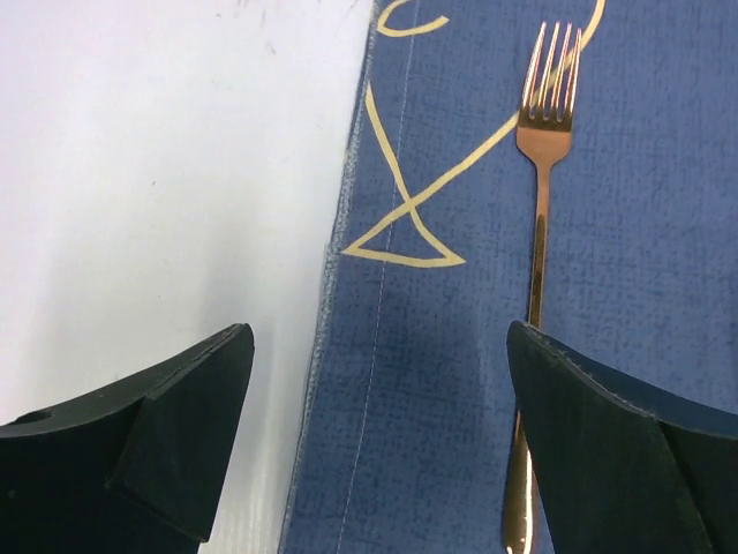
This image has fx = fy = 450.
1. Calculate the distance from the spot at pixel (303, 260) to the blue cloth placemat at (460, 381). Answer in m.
Straight line: 0.080 m.
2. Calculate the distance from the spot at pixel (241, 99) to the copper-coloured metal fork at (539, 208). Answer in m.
Straight line: 0.146 m.
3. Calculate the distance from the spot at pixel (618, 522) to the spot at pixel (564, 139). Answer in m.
Straight line: 0.163 m.
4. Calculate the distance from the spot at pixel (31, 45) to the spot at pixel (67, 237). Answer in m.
Straight line: 0.111 m.
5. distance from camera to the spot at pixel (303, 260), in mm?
I'd say 190 mm.
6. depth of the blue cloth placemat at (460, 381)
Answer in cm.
Close to 17.3 cm.
